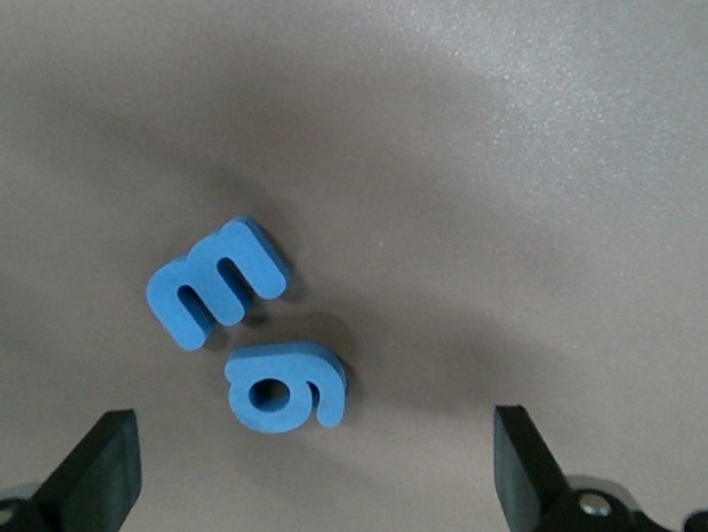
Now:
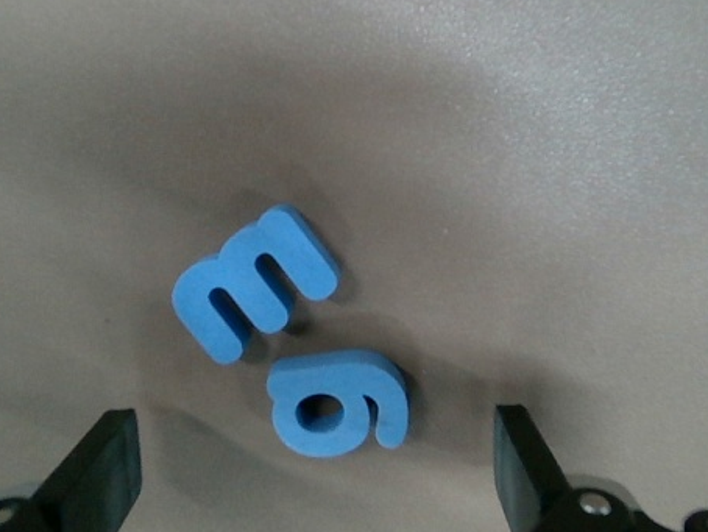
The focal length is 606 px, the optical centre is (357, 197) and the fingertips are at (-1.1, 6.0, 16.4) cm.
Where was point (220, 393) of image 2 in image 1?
[186, 375]
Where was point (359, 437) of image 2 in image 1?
[303, 417]
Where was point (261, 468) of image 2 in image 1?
[219, 441]
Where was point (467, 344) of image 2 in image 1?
[409, 334]
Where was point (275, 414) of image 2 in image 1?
[231, 394]
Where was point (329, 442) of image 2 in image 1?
[277, 420]
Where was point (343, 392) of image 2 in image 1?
[290, 378]
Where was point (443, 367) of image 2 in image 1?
[383, 356]
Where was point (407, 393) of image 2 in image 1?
[345, 381]
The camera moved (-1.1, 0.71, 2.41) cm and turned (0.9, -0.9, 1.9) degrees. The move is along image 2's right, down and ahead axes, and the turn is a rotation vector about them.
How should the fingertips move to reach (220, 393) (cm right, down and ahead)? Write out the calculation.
Same point in image 1: (186, 375)
Lens distortion: small
Corrected for the turn = (186, 375) rotated by (-0.9, 0.9, -1.9) degrees = (202, 390)
Parallax in x = 202 - 220 = -18 px
Pixels from centre = 202 - 357 = -155 px
Depth = (focal length * move right - pixels from centre * move ahead) / parallax = (606 * (-1.1) - (-155) * 2.41) / (-18) = (-666.6 - (-373.55)) / (-18) = -293.05 / (-18) = 16.3 cm
Right of the camera = (x - centre x) * depth / focal length = (220 - 357) * 16.3 / 606 = -3.7 cm
Down from the camera = (y - centre y) * depth / focal length = (393 - 197) * 16.3 / 606 = 5.3 cm
Offset = (right, down, depth) - fingertips = (-3.7, 5.3, 16.3) - (-1.1, 6.0, 16.4) = (-2.6, -0.7, -0.1) cm
Is that point where the fingertips would close? maybe
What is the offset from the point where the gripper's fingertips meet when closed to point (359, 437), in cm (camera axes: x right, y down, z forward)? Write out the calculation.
Same point in image 1: (303, 417)
Lens distortion: small
Corrected for the turn = (303, 417) rotated by (-0.9, 0.9, -1.9) degrees = (320, 429)
Parallax in x = 320 - 359 = -39 px
Pixels from centre = 320 - 357 = -37 px
Depth = (focal length * move right - pixels from centre * move ahead) / parallax = (606 * (-1.1) - (-37) * 2.41) / (-39) = (-666.6 - (-89.17)) / (-39) = -577.43 / (-39) = 14.8 cm
Right of the camera = (x - centre x) * depth / focal length = (359 - 357) * 14.8 / 606 = 0.0 cm
Down from the camera = (y - centre y) * depth / focal length = (437 - 197) * 14.8 / 606 = 5.9 cm
Offset = (right, down, depth) - fingertips = (0.0, 5.9, 14.8) - (-1.1, 6.0, 16.4) = (1.1, -0.1, -1.6) cm
Is that point where the fingertips would close? yes
